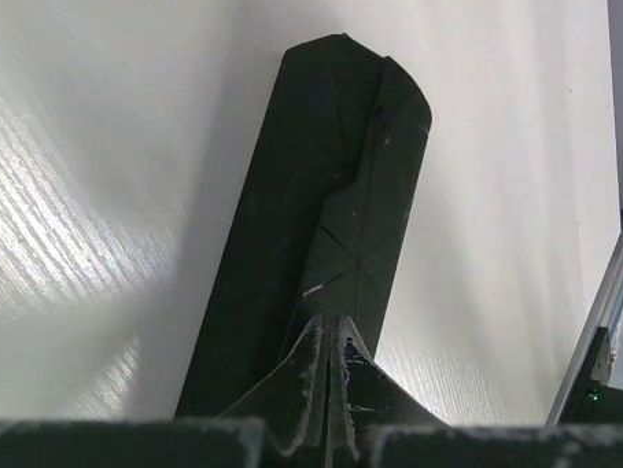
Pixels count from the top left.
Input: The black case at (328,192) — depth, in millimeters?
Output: 156 millimeters
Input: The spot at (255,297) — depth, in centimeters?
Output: 14.7 centimeters
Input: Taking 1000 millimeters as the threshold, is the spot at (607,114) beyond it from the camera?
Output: no
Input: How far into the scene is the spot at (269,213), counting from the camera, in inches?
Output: 6.1 inches
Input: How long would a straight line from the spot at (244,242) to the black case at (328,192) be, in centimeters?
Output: 2.8 centimeters
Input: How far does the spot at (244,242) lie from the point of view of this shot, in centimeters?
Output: 15.8 centimeters
